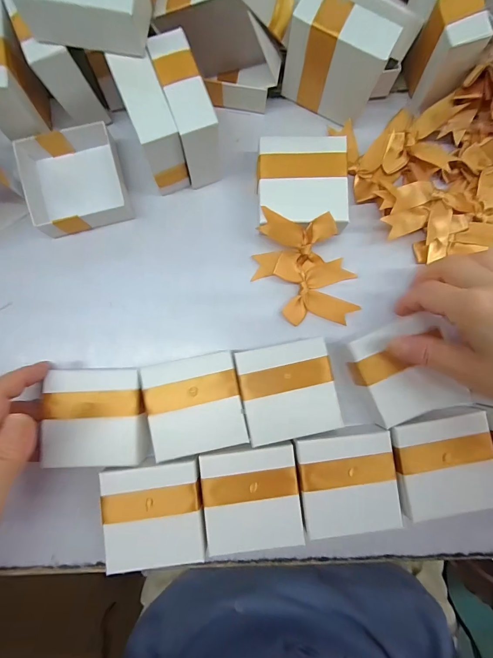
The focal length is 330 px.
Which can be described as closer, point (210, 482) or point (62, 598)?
point (210, 482)

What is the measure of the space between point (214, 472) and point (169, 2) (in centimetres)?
31.9

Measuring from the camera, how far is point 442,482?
0.25 metres

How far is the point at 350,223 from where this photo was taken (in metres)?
0.28

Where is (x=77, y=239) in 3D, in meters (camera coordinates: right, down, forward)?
(-0.142, -0.076, 0.280)

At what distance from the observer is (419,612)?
29.9cm

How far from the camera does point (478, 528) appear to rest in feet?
0.88

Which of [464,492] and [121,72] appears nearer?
[121,72]

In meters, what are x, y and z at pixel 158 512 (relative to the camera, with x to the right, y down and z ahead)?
(-0.064, 0.133, 0.240)

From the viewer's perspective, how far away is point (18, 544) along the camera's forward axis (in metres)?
0.26

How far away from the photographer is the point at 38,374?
0.782ft

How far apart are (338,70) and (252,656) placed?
0.43 metres

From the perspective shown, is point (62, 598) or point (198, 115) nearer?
point (198, 115)

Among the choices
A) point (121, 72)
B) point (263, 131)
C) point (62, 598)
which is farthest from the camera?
point (62, 598)

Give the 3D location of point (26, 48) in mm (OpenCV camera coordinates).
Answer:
(-142, -182, 215)

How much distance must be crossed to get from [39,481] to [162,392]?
0.418 feet

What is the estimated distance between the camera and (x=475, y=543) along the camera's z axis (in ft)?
0.87

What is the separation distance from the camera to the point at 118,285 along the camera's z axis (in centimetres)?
28.5

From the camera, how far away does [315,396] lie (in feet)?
0.82

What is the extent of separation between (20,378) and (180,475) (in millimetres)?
129

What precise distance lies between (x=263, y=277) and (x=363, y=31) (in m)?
0.18

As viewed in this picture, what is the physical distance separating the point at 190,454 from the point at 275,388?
7.9 centimetres

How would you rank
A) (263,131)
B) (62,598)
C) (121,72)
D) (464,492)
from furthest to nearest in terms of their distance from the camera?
(62,598) → (263,131) → (464,492) → (121,72)
